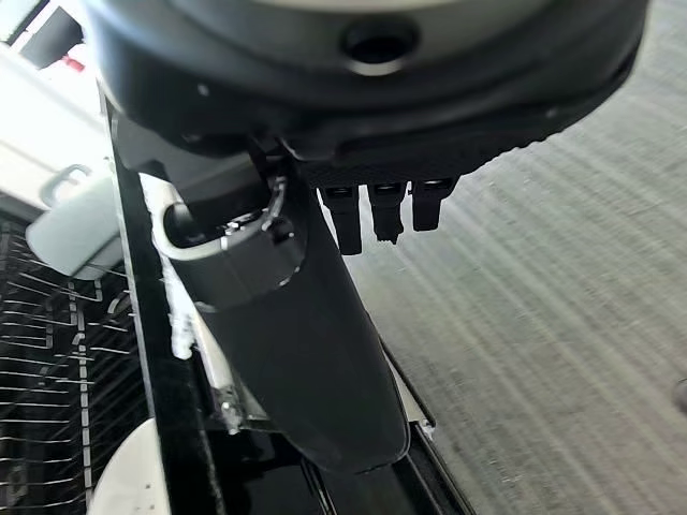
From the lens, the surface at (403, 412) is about 4 in away.
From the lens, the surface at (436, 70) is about 2 in away.
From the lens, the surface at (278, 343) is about 3 in away.
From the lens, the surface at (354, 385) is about 3 in away.
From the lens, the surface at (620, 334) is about 20 in away.
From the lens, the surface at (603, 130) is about 24 in away.
